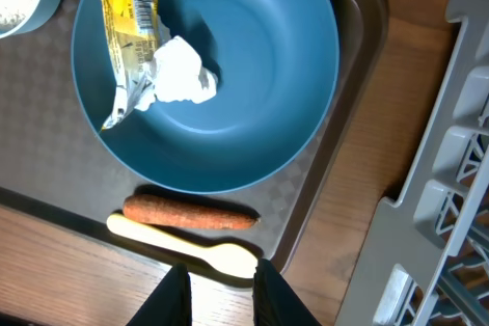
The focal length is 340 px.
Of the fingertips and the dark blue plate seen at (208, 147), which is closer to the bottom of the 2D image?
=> The fingertips are nearer the bottom of the 2D image than the dark blue plate seen at (208, 147).
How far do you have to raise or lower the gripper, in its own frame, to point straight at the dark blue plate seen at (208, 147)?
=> You'd move 4.1 cm down.
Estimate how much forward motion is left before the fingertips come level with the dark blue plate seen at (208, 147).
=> Close to 21.5 cm.
